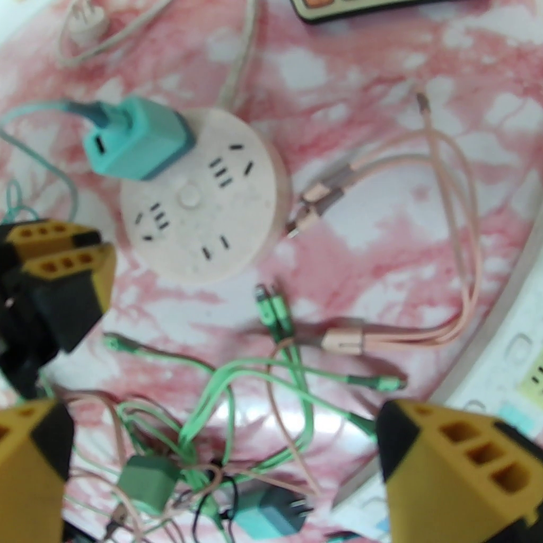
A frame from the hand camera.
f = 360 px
Suppose another picture is butted against this photo's left edge. Is the teal plug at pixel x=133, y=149 nearer that shared border than the opposite edge?
yes
Which half of the frame is the better place to drop a tool that must not touch the teal plug, left or right?
right
